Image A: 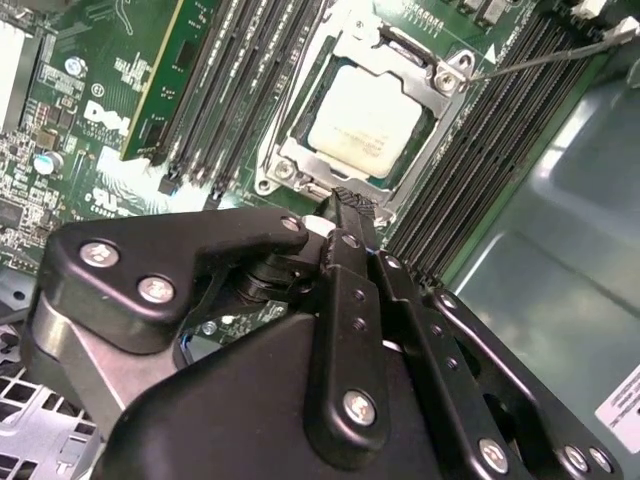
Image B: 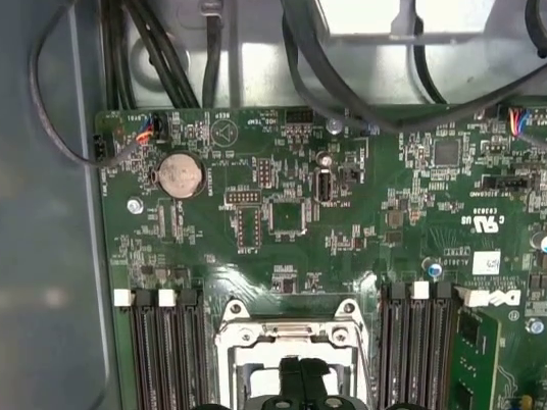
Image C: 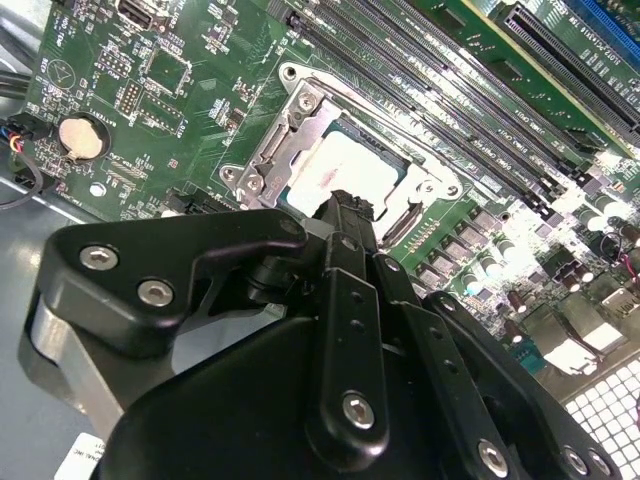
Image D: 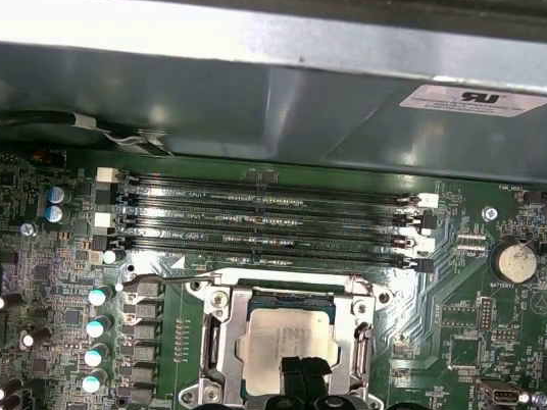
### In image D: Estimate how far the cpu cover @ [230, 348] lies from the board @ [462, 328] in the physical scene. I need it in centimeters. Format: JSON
{"value_cm": 11.9}

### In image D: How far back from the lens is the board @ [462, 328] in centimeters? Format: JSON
{"value_cm": 20.4}

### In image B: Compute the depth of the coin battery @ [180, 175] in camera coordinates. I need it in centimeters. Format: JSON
{"value_cm": 18.5}

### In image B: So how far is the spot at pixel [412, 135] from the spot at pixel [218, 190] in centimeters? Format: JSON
{"value_cm": 9.3}

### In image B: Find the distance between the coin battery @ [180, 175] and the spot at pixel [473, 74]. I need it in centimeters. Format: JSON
{"value_cm": 14.7}

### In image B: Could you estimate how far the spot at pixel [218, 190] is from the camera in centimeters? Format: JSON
{"value_cm": 19.1}

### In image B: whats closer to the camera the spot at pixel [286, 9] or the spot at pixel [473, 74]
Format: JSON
{"value": "spot at pixel [286, 9]"}

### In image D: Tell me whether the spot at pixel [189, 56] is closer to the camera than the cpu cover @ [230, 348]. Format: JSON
{"value": true}

